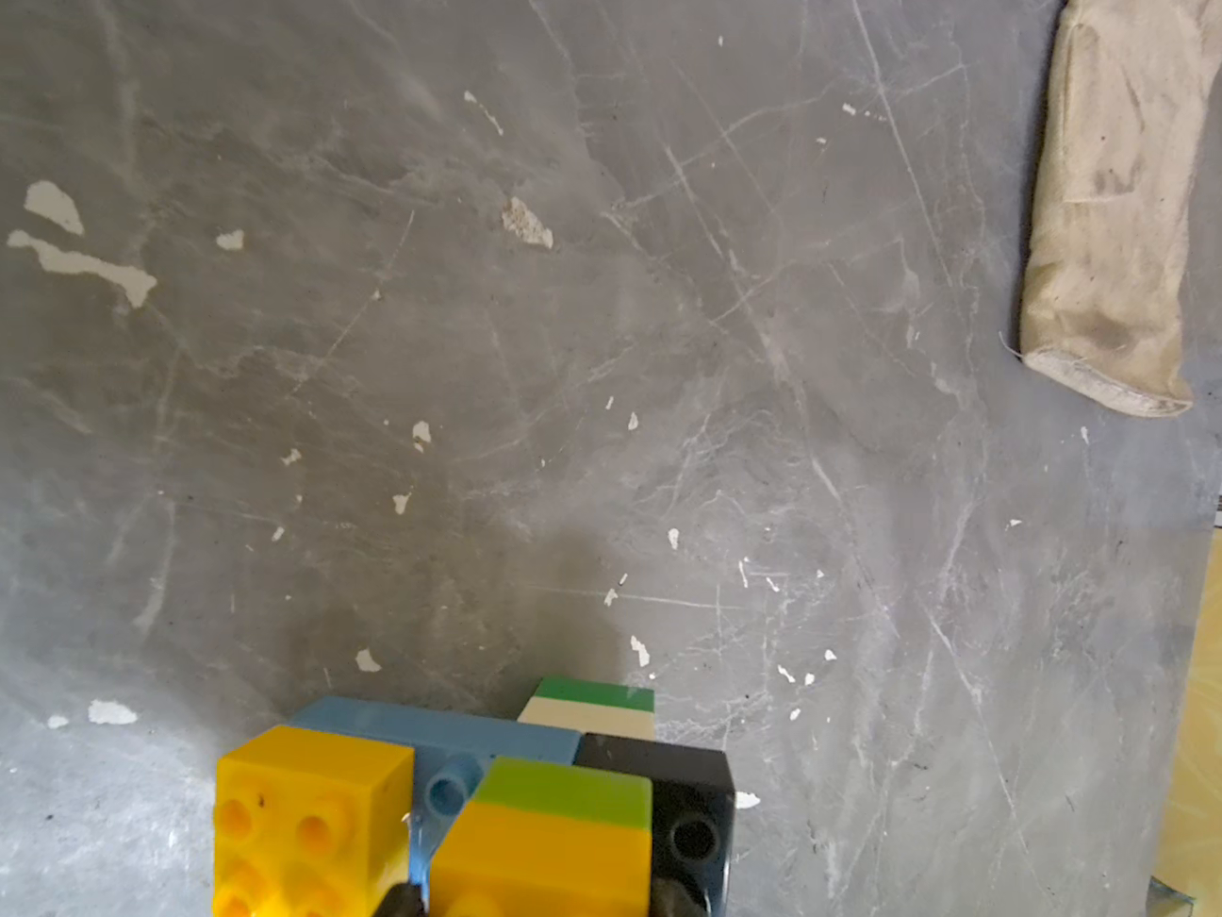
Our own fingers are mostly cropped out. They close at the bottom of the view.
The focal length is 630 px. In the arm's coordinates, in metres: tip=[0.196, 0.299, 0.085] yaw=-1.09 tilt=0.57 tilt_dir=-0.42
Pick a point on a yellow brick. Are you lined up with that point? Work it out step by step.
Yellow brick: at (313, 792)
Spot straight below the gripper: (532, 914)
Gap right in the picture ≈ -0.027 m
Gap up in the picture ≈ 0.011 m
Picture right, in the arm's axes = (cos(yaw), sin(yaw)) = (cos(-1.09), sin(-1.09)) = (0.462, -0.887)
Picture up, in the arm's axes = (-sin(yaw), cos(yaw)) = (0.887, 0.462)
Move = gap right × picture right + gap up × picture up = -0.027 × (0.462, -0.887) + 0.011 × (0.887, 0.462) = (-0.003, 0.029) m
New position = tip + move = (0.196, 0.299) + (-0.003, 0.029) = (0.193, 0.328) m
Distance to move = √((-0.003)² + 0.029²) = 0.029 m
Lined up (within 0.02 m)? 0.029 ≥ 0.02, so no
